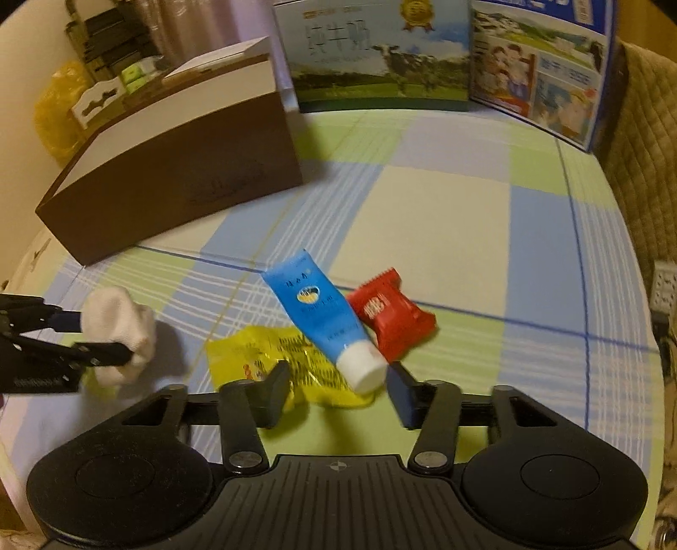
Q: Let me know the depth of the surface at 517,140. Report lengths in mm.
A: 346 millimetres.
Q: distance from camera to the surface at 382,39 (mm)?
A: Depth: 334 millimetres.
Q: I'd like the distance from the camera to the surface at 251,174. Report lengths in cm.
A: 31.7 centimetres, roughly.
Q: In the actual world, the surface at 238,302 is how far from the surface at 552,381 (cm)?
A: Looks like 25.8 centimetres.
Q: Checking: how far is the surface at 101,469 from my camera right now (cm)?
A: About 4.3 centimetres from the camera.
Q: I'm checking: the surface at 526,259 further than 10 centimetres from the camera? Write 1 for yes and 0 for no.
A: 1
